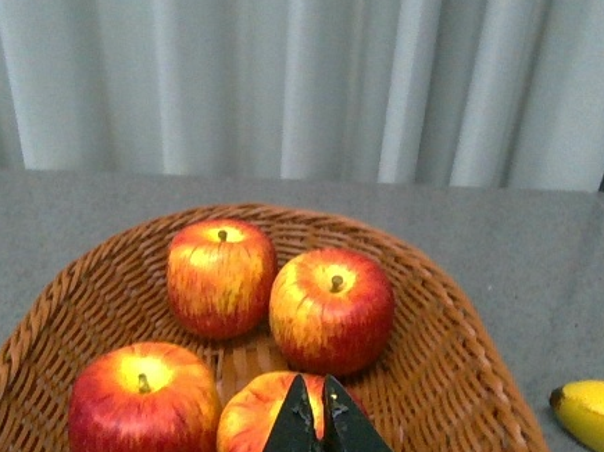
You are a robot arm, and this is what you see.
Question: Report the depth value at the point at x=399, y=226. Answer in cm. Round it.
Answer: 54

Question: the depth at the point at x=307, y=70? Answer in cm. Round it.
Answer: 58

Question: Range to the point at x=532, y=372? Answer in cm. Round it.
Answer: 36

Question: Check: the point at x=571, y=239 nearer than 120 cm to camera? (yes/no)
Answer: Yes.

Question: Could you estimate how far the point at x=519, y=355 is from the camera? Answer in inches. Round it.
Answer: 15

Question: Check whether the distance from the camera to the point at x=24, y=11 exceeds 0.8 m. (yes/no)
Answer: No.

